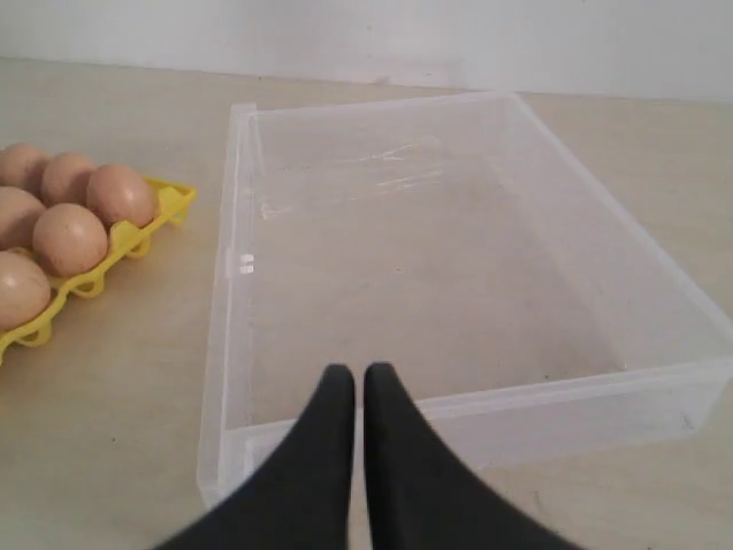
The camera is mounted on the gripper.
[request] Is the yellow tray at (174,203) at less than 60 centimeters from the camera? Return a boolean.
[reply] True
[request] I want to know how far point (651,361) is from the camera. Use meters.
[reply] Roughly 0.327 meters
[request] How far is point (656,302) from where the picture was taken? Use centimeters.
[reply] Roughly 32.1 centimeters
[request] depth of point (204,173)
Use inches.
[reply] Roughly 20.9 inches
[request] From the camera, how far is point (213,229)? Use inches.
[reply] Roughly 18.1 inches
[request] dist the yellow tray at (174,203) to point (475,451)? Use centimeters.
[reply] Roughly 28.8 centimeters
